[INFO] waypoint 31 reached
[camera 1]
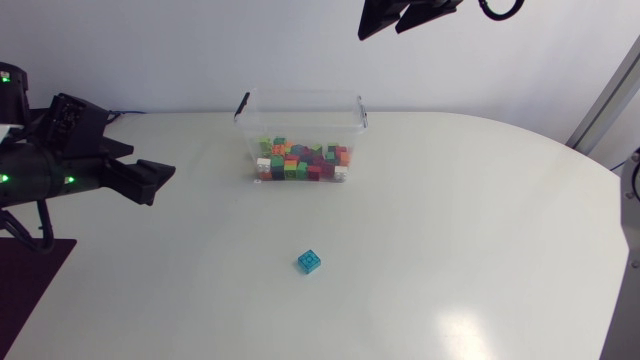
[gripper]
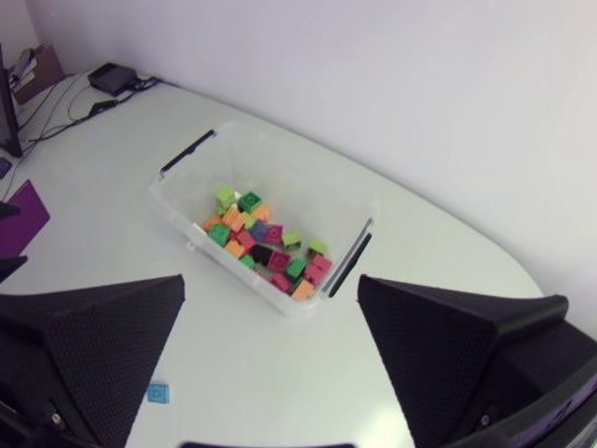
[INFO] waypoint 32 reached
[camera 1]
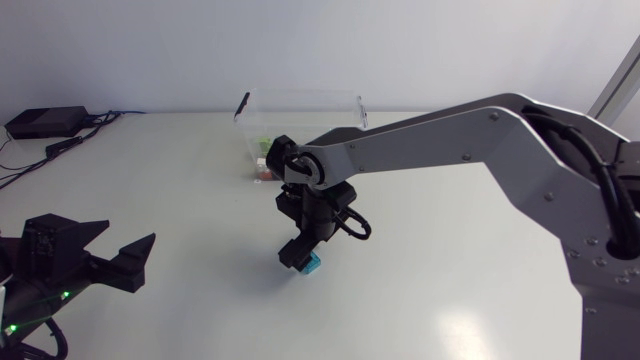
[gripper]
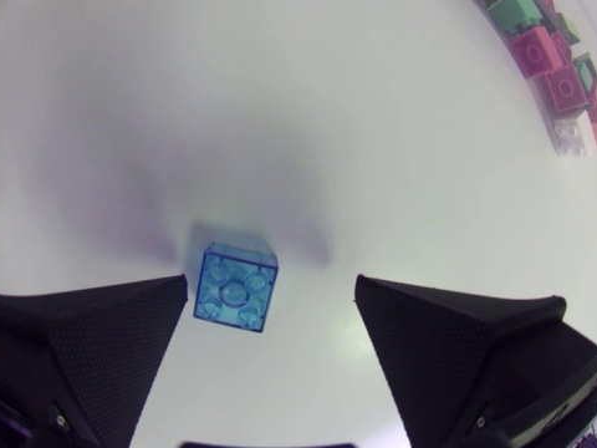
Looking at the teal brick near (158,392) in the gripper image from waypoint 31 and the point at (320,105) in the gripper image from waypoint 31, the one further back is the point at (320,105) in the gripper image from waypoint 31.
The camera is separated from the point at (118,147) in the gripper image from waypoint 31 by 25.2 inches.
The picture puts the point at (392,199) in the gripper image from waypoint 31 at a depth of 23.5 inches.
